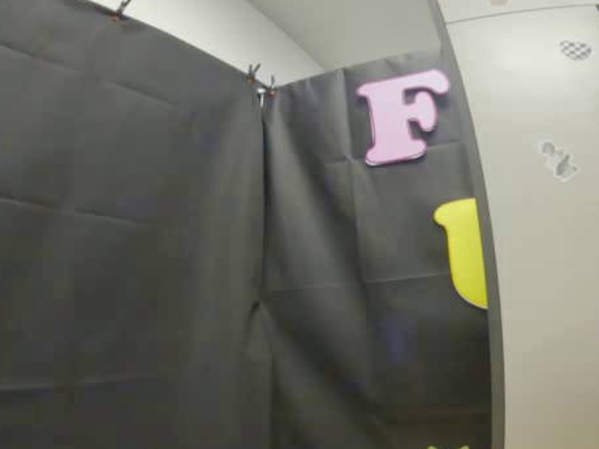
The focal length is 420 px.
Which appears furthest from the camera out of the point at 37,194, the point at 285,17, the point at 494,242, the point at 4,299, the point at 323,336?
the point at 285,17

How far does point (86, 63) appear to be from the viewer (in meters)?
0.867

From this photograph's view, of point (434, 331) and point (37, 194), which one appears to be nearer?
point (37, 194)

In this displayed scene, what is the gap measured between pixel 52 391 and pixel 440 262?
952 millimetres

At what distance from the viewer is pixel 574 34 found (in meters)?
0.461

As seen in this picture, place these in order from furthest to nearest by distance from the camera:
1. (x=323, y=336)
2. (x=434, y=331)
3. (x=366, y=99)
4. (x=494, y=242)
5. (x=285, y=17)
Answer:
1. (x=285, y=17)
2. (x=366, y=99)
3. (x=323, y=336)
4. (x=434, y=331)
5. (x=494, y=242)

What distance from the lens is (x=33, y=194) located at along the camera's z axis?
715 mm

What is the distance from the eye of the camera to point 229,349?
102.8cm

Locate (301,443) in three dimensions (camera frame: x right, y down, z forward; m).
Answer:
(-0.008, 0.715, 1.052)

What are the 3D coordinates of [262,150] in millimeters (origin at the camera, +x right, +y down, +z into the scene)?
(-127, -284, 1378)

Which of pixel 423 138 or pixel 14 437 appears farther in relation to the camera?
pixel 423 138

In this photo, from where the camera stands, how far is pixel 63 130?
2.607 feet

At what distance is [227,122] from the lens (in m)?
1.276

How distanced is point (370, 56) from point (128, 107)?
2371mm

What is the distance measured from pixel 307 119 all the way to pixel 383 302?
71.2cm

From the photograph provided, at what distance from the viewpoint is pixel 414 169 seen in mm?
1103

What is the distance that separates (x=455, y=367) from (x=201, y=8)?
79.70 inches

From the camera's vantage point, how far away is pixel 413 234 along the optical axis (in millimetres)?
1061

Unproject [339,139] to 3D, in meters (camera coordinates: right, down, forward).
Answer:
(0.117, -0.297, 1.251)

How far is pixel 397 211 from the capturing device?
3.602ft

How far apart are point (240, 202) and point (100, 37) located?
26.97 inches

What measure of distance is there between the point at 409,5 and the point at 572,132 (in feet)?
7.569
